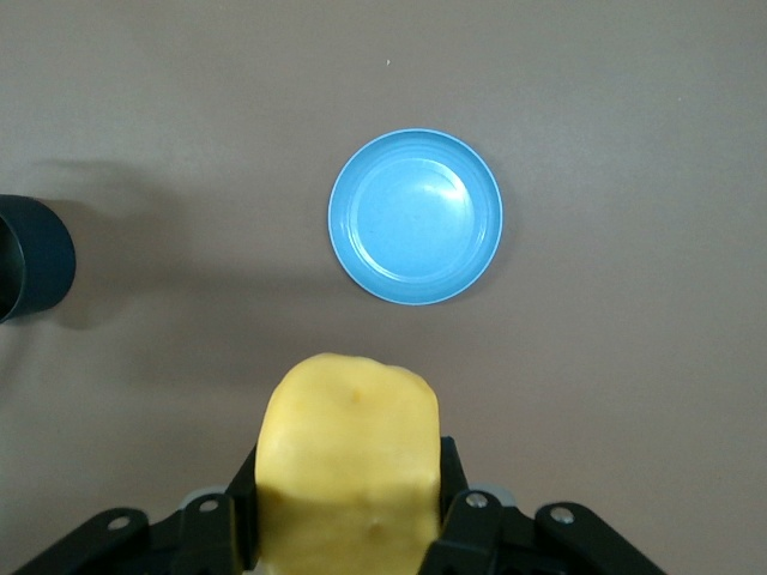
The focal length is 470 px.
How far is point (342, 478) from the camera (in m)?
0.123
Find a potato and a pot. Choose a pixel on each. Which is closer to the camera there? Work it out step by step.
Potato: pixel (348, 462), depth ≈ 12.4 cm
Pot: pixel (31, 258), depth ≈ 54.7 cm
Compare the depths: 12.4 < 54.7
Closer to the camera: potato
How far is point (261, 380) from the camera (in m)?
0.607
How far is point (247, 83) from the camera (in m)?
0.547
